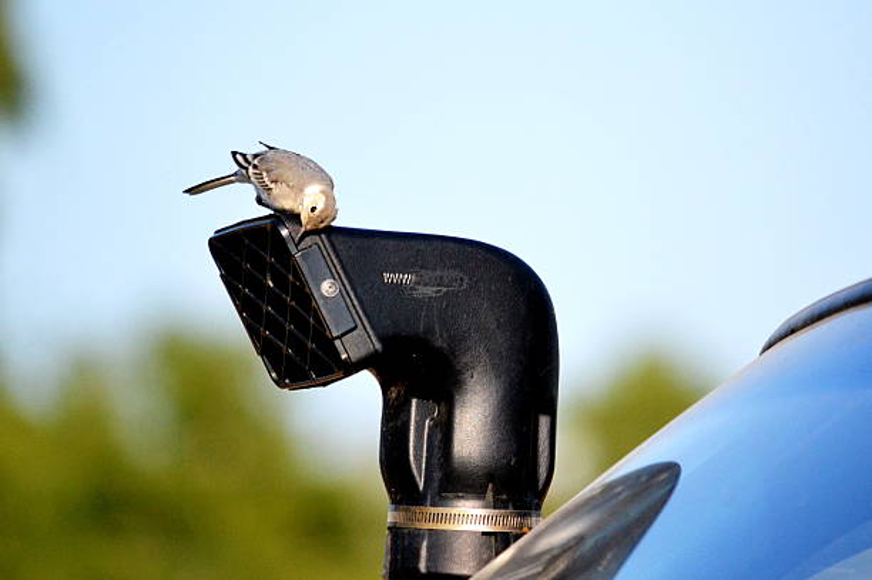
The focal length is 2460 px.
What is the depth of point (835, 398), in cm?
115.9
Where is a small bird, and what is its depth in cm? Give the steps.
Location: (282, 184)
Edges: (187, 188), (335, 201)
Size in the image = √((335 - 187)² + (201 - 188)²) = 149 px
Physical size ≈ 9.4 cm
Depth = focal length × physical size / size in the image = 2460 × 9.4 / 149 = 155.2 cm
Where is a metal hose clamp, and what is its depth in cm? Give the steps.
Location: (462, 519)
Edges: (388, 516), (540, 520)
Size in the image = √((540 - 388)² + (520 - 516)²) = 152 px
Physical size ≈ 9.5 cm
Depth = focal length × physical size / size in the image = 2460 × 9.5 / 152 = 153.8 cm
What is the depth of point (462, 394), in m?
1.549
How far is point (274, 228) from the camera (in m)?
1.528
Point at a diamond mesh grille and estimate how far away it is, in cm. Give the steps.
Location: (275, 305)
Edges: (234, 228), (318, 385)
Size in the image = √((318 - 234)² + (385 - 228)²) = 178 px
Physical size ≈ 11.3 cm
Depth = focal length × physical size / size in the image = 2460 × 11.3 / 178 = 156.2 cm
